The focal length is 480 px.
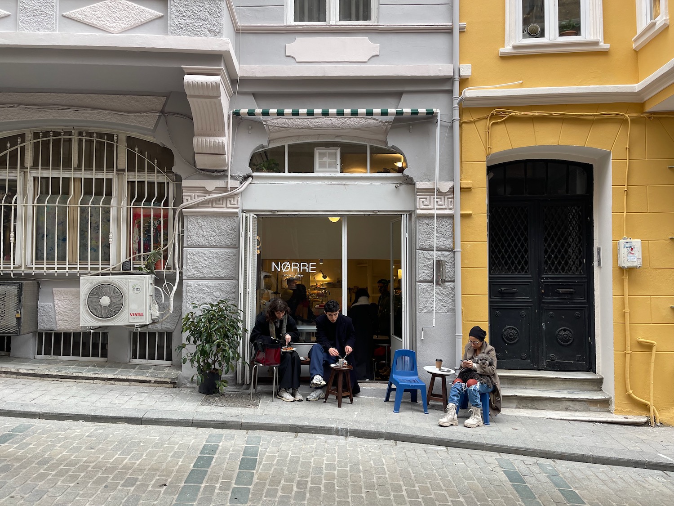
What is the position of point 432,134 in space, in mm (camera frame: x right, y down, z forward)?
(1430, -1768, 7176)

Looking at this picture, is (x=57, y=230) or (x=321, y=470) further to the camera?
(x=57, y=230)

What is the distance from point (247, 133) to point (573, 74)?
483cm

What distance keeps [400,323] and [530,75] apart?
411cm

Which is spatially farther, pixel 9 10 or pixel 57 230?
pixel 57 230

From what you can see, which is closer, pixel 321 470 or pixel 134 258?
pixel 321 470

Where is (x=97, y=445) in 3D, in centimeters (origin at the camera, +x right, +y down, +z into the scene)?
(-250, 200, 503)

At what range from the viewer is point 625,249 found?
660 cm

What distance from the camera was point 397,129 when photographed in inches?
287

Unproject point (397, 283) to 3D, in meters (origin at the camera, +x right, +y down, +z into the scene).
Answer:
(0.94, 0.47, 7.48)

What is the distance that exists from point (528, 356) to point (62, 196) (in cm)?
782

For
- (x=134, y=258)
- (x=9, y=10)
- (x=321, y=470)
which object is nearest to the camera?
(x=321, y=470)

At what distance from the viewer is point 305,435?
18.5 ft

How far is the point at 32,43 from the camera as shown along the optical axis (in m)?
6.07

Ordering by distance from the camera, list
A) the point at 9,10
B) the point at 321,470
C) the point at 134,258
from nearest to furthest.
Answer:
the point at 321,470 < the point at 9,10 < the point at 134,258

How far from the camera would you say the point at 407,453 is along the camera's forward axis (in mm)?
5211

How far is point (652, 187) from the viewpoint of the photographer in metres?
6.70

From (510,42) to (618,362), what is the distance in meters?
4.81

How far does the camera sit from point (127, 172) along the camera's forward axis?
7.82 metres

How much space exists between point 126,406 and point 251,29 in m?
5.59

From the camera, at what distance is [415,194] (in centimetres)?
723

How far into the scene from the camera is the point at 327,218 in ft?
24.5

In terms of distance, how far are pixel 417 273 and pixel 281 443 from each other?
10.1ft
